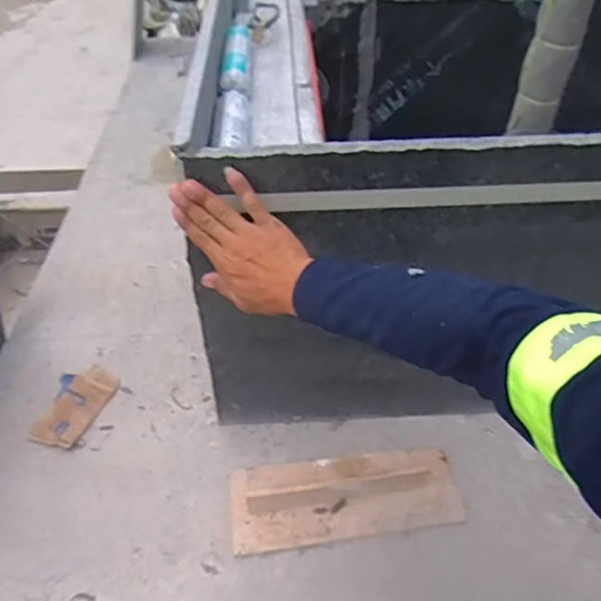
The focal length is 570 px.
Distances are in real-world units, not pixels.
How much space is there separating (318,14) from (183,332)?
116.0 cm

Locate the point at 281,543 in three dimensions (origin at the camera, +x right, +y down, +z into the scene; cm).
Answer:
(-2.6, 33.8, 79.0)

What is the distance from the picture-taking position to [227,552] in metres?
0.79

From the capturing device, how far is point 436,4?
5.578 feet

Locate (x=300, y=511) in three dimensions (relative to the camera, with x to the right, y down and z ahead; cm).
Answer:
(0.1, 30.4, 82.2)

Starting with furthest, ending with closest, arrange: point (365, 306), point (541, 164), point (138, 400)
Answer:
1. point (138, 400)
2. point (541, 164)
3. point (365, 306)

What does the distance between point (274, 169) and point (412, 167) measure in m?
0.15

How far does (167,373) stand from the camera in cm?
101.4

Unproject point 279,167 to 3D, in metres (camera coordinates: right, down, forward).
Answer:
(-0.023, -0.146, 0.625)

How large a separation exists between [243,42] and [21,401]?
75.2 centimetres

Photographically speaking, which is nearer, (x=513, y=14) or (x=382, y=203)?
(x=382, y=203)

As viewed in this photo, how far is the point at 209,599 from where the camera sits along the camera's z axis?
745 millimetres

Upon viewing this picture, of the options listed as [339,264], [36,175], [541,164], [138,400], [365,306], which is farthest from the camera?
[36,175]

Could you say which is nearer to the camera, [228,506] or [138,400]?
[228,506]

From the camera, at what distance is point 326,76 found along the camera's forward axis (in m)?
1.83

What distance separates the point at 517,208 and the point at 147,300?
0.75 meters

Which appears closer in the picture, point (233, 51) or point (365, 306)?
point (365, 306)

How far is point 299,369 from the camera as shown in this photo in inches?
34.33

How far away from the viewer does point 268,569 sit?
0.77 m

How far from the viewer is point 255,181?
24.83 inches

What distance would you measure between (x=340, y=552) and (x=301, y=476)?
0.12 m

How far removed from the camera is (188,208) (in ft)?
2.08

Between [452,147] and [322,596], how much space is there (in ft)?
1.92
